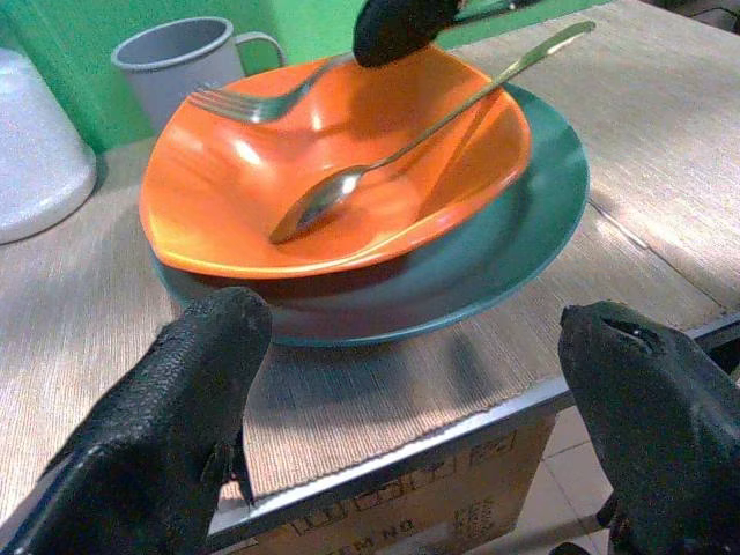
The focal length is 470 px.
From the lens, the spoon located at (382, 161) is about 254 mm away.
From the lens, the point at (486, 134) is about 221 mm away.
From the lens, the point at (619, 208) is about 250 mm away.
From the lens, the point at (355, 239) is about 248 mm away.
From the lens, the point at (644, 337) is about 77 mm away.
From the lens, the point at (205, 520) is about 72 mm away.
